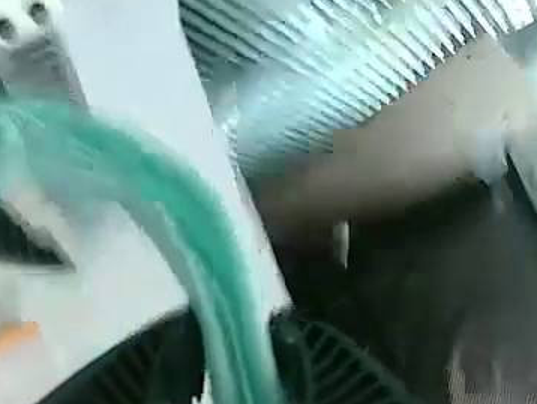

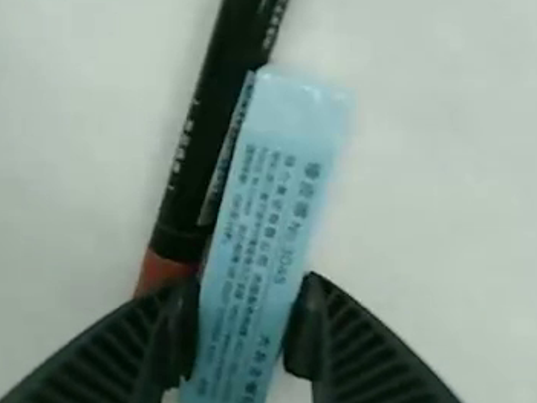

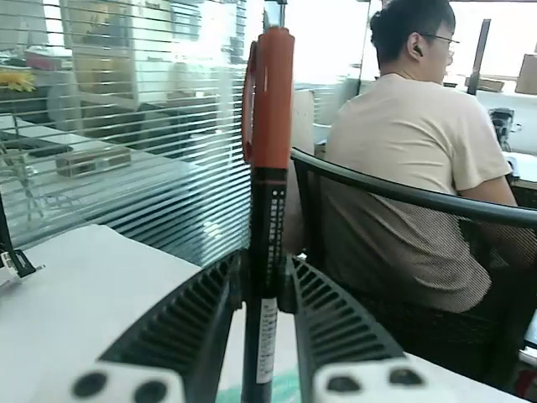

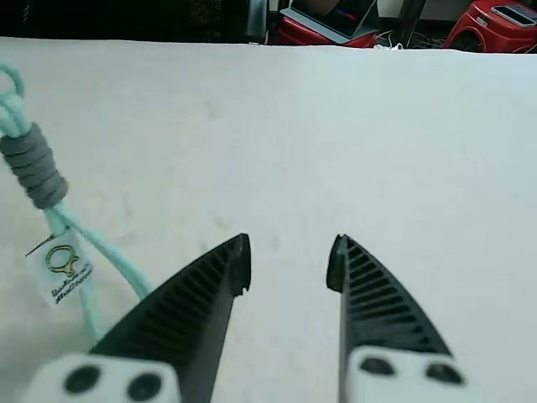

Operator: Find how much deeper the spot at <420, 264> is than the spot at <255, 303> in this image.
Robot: Roughly 4.0 cm.
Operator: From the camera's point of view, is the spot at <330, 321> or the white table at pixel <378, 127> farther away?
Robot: The white table at pixel <378, 127>.
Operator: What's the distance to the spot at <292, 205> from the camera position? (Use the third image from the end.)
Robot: Roughly 12.3 cm.
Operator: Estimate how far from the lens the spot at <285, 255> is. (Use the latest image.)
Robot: Roughly 26.4 cm.
